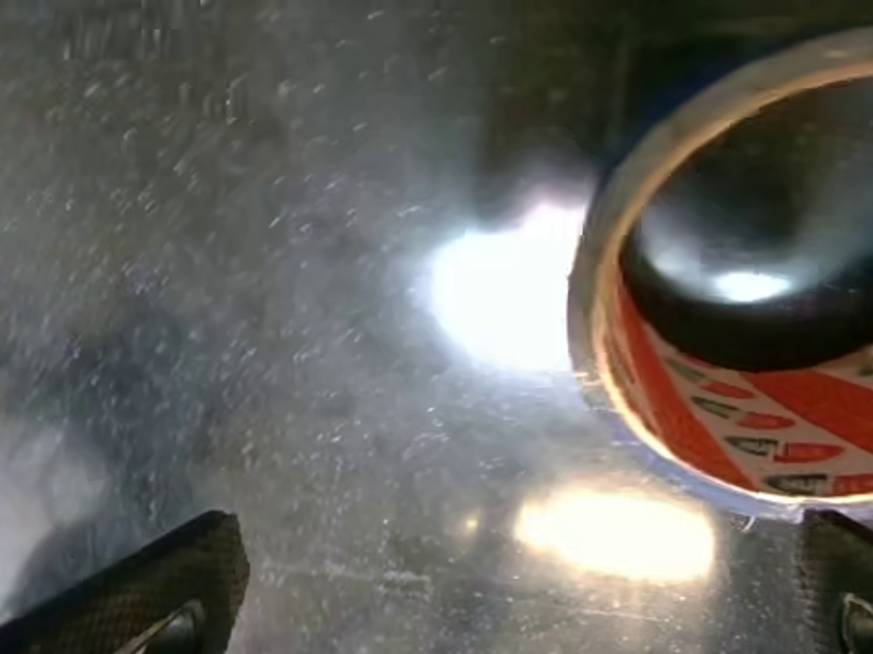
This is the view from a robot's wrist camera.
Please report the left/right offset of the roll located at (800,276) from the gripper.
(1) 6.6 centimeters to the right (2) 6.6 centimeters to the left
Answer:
1
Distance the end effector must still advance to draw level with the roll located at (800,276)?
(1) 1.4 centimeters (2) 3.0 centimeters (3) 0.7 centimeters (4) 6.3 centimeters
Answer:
4
